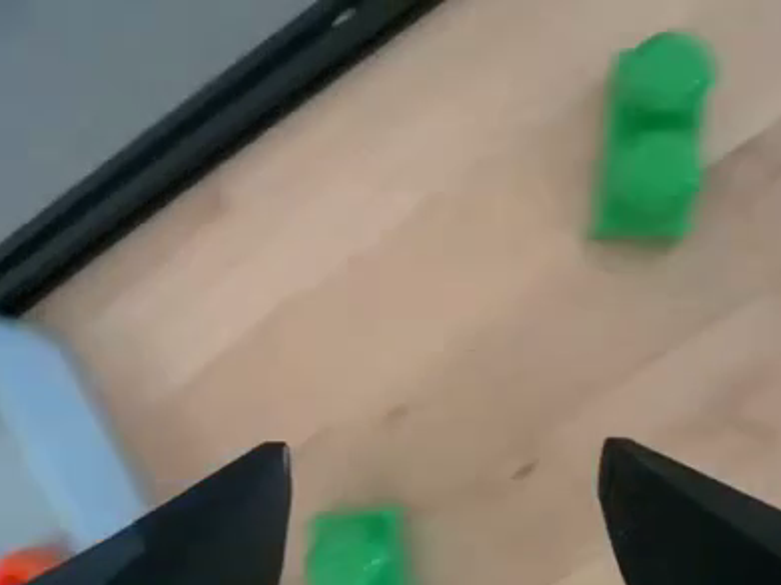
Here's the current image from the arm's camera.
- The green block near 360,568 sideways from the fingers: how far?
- left 1.8 centimetres
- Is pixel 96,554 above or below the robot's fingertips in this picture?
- below
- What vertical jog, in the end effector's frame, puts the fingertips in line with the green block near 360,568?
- down 7.7 centimetres
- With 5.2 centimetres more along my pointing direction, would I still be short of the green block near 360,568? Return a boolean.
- true
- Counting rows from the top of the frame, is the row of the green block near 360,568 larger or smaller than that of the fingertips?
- larger
